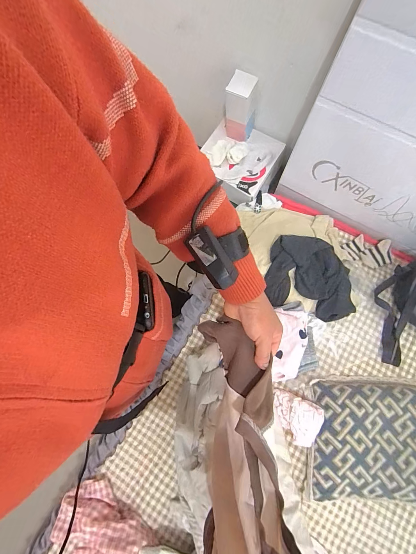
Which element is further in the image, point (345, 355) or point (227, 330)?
point (345, 355)

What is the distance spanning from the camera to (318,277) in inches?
28.38

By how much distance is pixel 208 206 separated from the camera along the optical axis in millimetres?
290

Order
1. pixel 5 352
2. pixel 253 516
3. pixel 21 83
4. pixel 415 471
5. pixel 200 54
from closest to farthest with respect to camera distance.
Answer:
pixel 21 83 < pixel 5 352 < pixel 253 516 < pixel 415 471 < pixel 200 54

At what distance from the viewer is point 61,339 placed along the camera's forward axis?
6.85 inches

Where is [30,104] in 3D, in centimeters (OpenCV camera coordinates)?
(-8.5, -8.3, 12.3)

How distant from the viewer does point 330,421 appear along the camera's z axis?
64.0 centimetres

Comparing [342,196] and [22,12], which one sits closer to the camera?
[22,12]

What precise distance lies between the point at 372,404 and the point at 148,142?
2.498 feet

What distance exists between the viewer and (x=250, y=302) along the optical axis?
13.52 inches

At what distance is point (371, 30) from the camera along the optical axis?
44.8 cm

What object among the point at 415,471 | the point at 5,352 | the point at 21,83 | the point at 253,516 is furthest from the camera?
the point at 415,471

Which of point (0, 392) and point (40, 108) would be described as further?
point (0, 392)

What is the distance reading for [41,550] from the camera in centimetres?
64.6

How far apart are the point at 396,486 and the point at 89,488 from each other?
2.483 ft

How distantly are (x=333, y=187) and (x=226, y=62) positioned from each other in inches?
19.16

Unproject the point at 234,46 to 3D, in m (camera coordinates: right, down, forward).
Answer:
(0.076, -0.655, 0.727)

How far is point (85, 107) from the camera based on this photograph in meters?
0.16

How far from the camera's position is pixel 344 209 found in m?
0.77

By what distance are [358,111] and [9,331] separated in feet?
2.34

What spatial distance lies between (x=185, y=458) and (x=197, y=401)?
5.64 inches

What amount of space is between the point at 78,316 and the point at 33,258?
53mm

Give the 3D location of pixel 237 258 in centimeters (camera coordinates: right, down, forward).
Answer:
(3.7, -2.3, 31.9)
